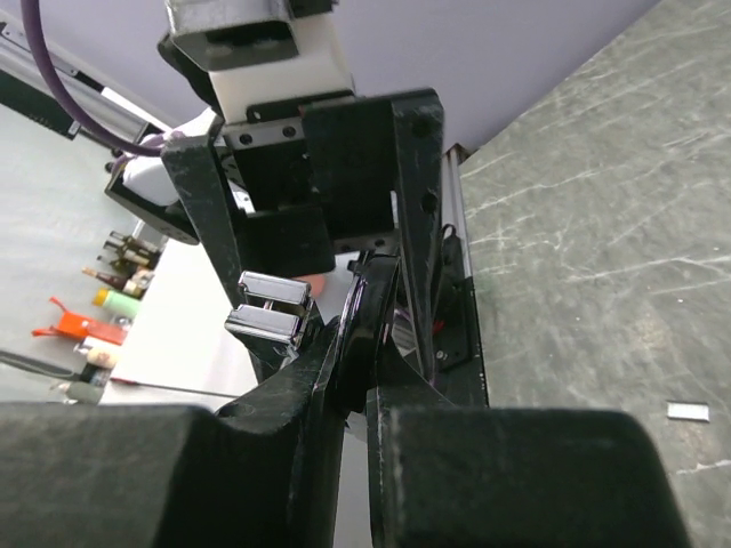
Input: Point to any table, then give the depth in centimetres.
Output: (688, 409), 32.8 cm
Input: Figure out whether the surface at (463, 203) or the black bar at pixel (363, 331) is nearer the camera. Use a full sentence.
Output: In the comparison between the black bar at pixel (363, 331) and the surface at (463, 203), the closer to the camera is the black bar at pixel (363, 331).
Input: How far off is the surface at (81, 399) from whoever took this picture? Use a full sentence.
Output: Measured from the camera, the surface at (81, 399) is 213.4 cm away.
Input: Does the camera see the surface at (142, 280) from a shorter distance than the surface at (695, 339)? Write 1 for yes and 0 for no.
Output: 0
